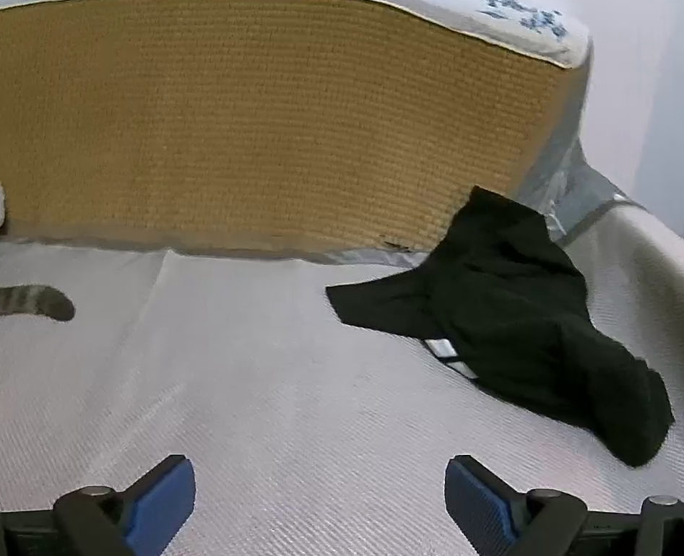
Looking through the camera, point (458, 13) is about 70.6 cm away.
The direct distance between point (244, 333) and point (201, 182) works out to 28.0 cm.
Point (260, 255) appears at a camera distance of 77.0 cm.
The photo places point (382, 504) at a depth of 40.9 cm.
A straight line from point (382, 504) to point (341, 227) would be 46.6 cm long.
